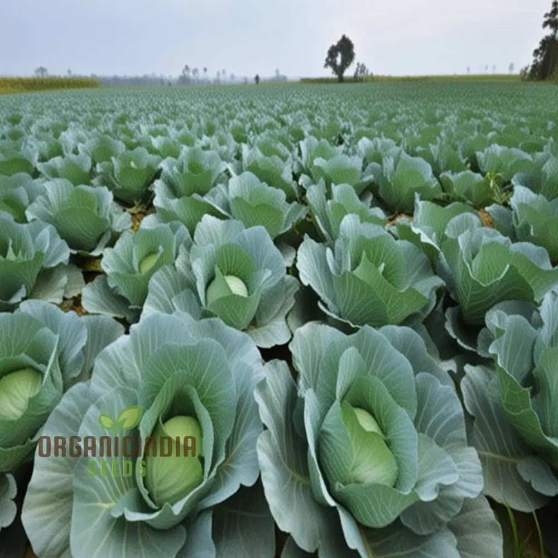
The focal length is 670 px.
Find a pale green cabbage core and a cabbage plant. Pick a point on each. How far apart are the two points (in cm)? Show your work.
Pale green cabbage core: pixel (173, 466), depth ≈ 126.5 cm
Cabbage plant: pixel (229, 281), depth ≈ 180.2 cm
Gap in the image plane ≈ 35.4 cm
Depth gap = 180.2 − 126.5 = 53.7 cm
Total distance = √(gap in the image plane² + depth gap²) = √(35.4² + 53.7²) = 64.3 cm
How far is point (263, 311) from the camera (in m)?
1.855
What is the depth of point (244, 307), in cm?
170.6
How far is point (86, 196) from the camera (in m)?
2.371
